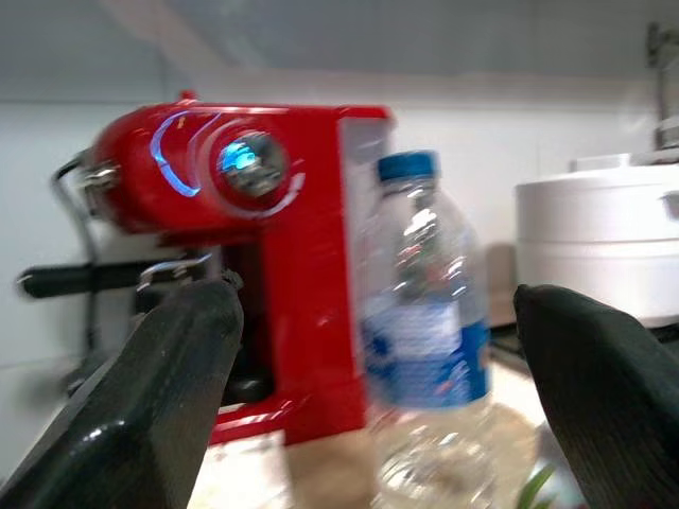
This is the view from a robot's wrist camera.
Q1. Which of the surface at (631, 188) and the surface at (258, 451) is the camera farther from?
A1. Probably the surface at (631, 188).

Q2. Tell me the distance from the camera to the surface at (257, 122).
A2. About 32.9 centimetres.

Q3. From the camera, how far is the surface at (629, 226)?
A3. Around 45.0 centimetres.

